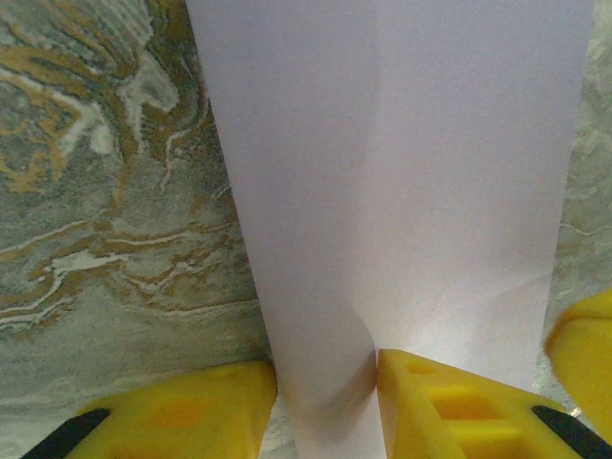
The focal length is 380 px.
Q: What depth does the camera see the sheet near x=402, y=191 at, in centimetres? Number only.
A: 8.5
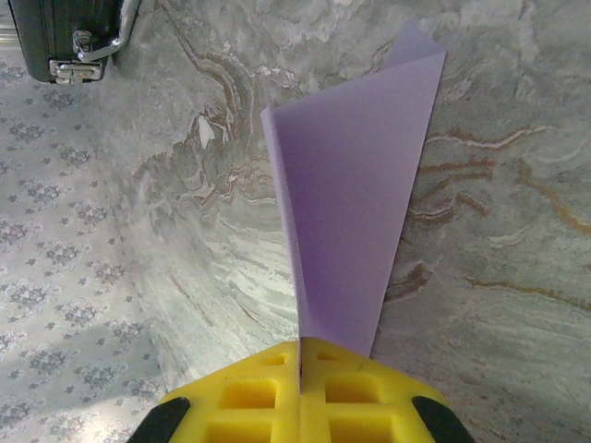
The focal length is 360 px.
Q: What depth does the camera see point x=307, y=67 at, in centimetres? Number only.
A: 12.3
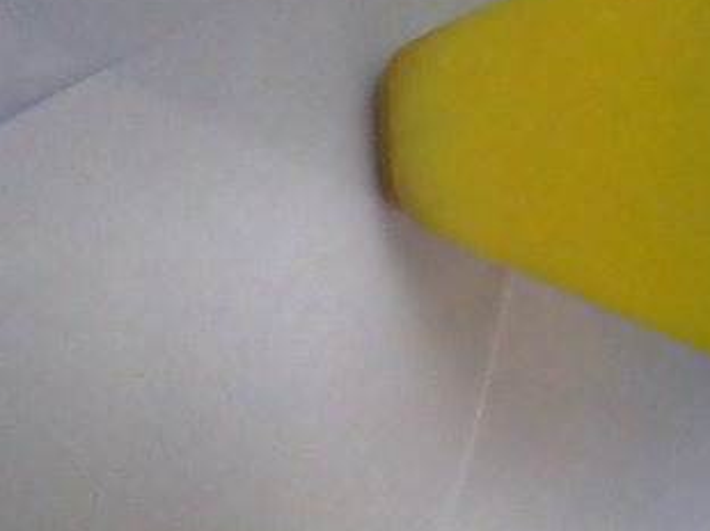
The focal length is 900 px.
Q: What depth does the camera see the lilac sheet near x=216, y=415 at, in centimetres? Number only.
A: 7.9
